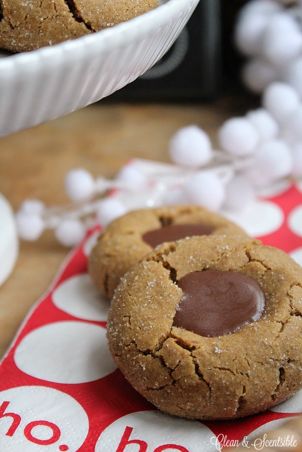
1. 39 millimeters wide hole, the chocolate center at (218, 302) pass or not
A. Yes
B. No
A
2. Which one is less deep in the scene, the chocolate center at (218, 302) or the white berry at (190, 147)?
A. the white berry
B. the chocolate center
B
3. How wide does the hand have to open to take the white berry at (190, 147) (mm)?
18 millimeters
